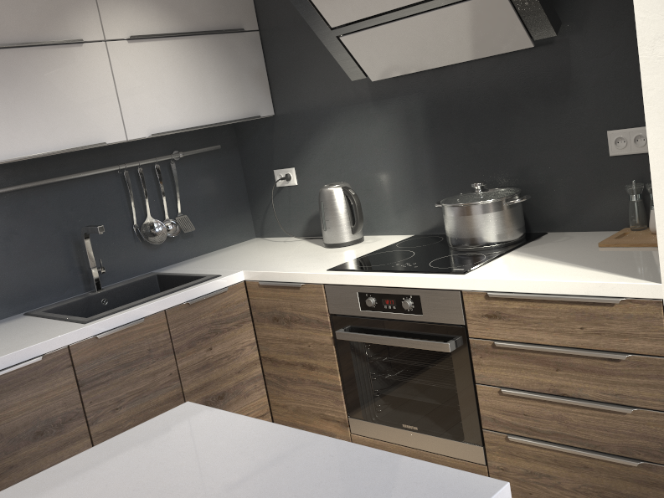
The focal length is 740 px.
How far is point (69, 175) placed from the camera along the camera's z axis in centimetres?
307

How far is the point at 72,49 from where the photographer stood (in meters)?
2.80

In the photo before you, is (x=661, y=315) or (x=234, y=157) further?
(x=234, y=157)

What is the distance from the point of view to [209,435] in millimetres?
1431

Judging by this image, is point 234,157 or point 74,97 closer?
point 74,97

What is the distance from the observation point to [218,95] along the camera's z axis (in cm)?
330

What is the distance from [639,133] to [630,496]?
1.12 metres

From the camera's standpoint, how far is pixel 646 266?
2077 millimetres

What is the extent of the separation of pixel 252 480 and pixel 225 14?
2576 mm

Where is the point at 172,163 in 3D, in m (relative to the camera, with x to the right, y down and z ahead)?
(-0.75, -0.40, 3.45)

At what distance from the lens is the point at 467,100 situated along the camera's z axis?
111 inches

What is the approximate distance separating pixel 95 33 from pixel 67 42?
139 mm

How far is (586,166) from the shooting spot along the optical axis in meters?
2.58

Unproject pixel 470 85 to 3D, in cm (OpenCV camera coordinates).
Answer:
(52, -61, 280)

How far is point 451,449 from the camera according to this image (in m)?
2.51

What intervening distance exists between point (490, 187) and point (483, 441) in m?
0.96

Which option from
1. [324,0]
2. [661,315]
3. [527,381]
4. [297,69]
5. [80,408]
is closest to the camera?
[661,315]

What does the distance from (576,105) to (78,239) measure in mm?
2057

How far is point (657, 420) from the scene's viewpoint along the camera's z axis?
2.00 m

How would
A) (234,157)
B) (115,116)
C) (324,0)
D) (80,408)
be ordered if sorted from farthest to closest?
(234,157) > (115,116) > (324,0) > (80,408)

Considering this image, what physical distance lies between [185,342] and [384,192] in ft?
3.49

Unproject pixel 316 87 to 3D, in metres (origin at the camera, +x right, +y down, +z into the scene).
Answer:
(-0.07, -0.72, 3.33)
